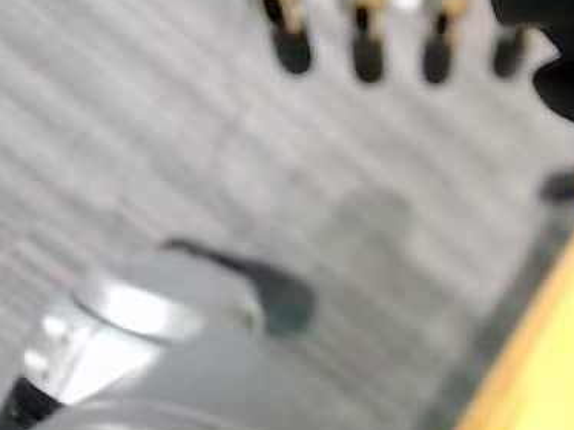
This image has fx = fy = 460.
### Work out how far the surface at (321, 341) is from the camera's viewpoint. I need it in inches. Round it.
The estimated depth of the surface at (321, 341) from the camera is 24 inches.

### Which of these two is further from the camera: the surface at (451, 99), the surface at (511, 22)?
Looking at the surface at (451, 99) and the surface at (511, 22), the one further back is the surface at (451, 99).

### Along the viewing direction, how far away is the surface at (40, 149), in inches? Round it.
Measured from the camera, the surface at (40, 149) is 23 inches away.

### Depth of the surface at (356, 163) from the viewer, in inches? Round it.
The distance from the camera to the surface at (356, 163) comes out to 24 inches.

